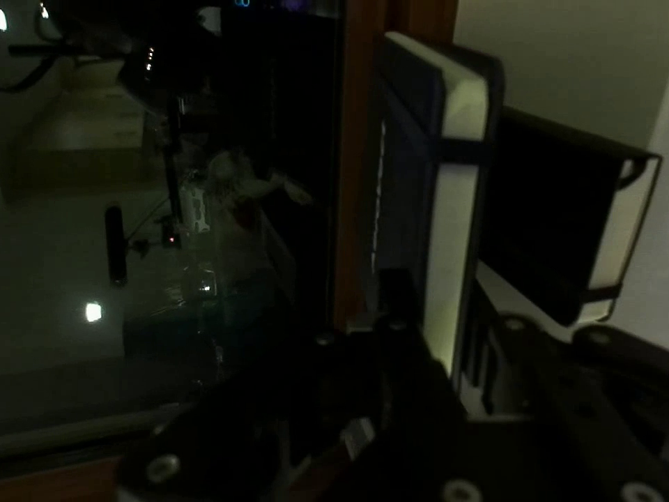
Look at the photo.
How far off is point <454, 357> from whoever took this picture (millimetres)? Approximately 150 millimetres
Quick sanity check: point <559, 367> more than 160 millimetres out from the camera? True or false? False
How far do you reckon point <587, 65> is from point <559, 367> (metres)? Approximately 0.137 metres
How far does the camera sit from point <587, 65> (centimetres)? Approximately 19.1 centimetres
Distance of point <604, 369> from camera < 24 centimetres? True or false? True
